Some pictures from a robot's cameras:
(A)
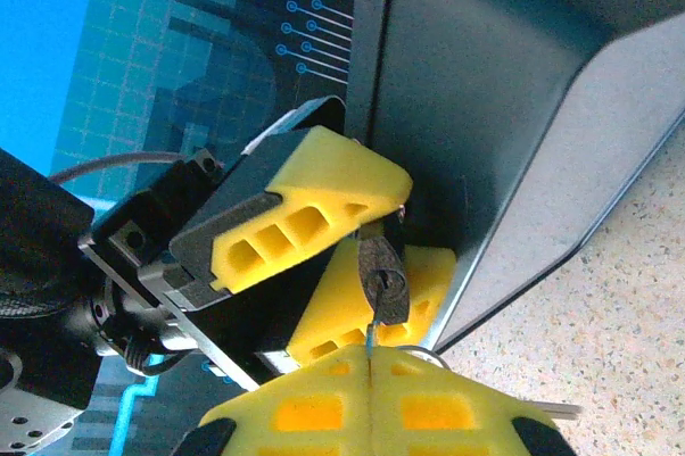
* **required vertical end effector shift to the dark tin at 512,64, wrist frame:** up by 5.5 cm
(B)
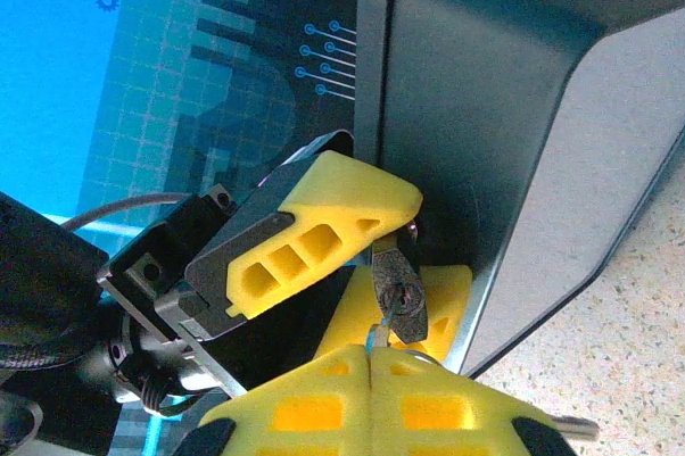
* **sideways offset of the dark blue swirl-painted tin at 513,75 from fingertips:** right by 3.4 cm
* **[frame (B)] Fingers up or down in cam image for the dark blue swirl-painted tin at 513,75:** up
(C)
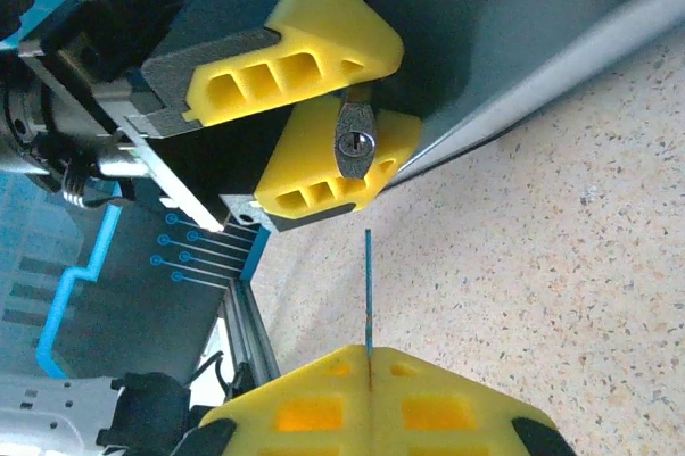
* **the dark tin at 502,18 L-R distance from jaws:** right by 3.7 cm
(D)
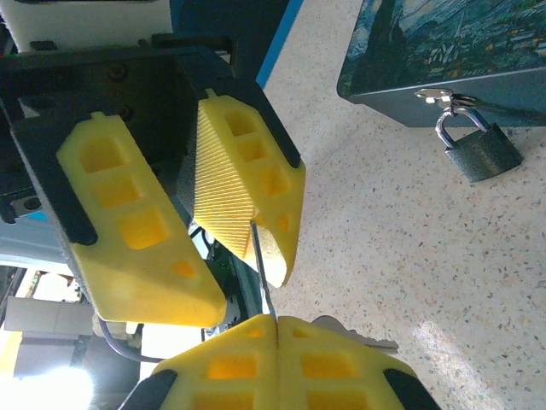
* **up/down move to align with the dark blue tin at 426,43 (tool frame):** up by 7.3 cm
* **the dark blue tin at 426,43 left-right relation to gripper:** right
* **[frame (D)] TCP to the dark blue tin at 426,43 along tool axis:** 14.0 cm
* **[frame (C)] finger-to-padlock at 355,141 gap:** 7.1 cm
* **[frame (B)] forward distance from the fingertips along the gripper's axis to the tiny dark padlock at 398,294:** 3.2 cm
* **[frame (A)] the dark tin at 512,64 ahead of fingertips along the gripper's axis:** 4.4 cm
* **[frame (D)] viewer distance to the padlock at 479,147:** 19.6 cm
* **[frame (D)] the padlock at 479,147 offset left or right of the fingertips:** right by 12.0 cm
